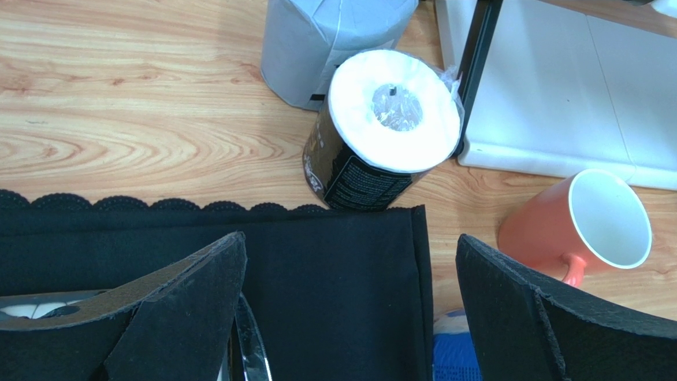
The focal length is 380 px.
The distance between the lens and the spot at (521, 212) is 34 cm.
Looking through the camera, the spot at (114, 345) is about 7 cm away.
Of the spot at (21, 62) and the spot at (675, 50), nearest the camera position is the spot at (21, 62).
